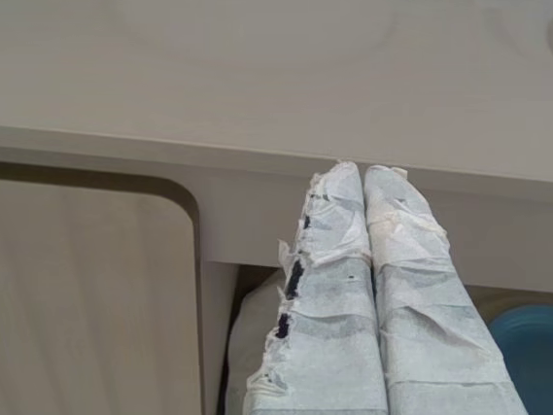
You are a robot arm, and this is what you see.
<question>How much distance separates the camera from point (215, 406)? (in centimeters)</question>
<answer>about 65 cm</answer>
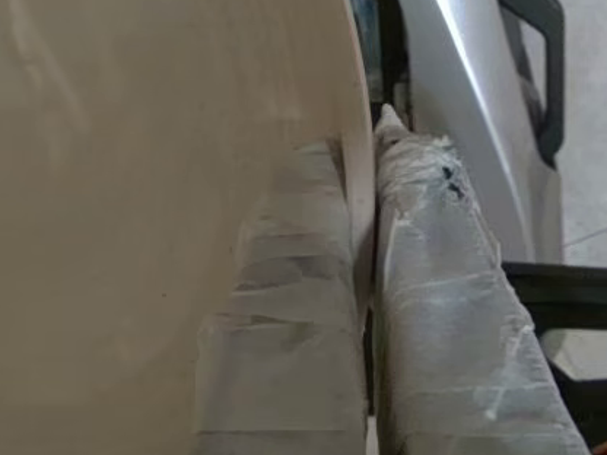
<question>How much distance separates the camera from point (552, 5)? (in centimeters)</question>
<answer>about 88 cm</answer>
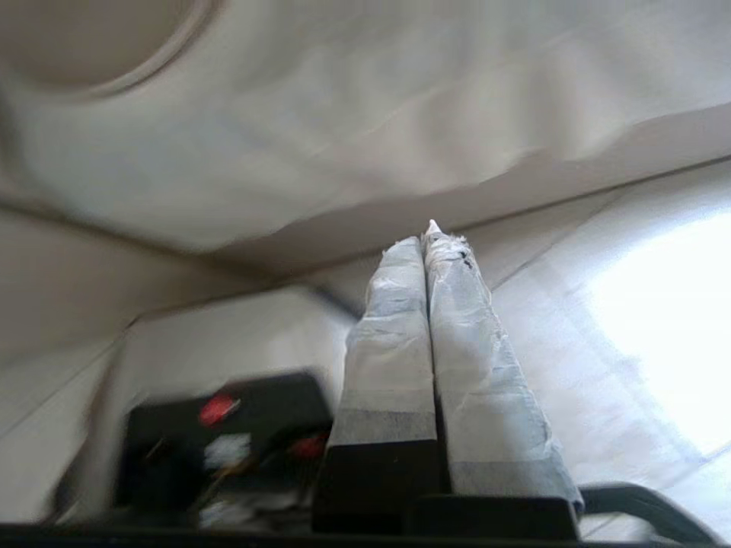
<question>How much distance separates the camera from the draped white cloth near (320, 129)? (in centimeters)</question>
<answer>about 33 cm</answer>
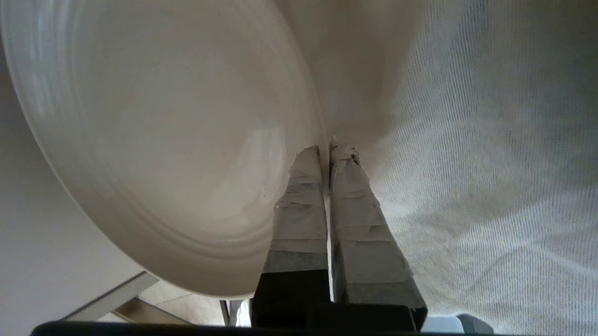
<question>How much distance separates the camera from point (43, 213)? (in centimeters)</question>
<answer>about 21 cm</answer>
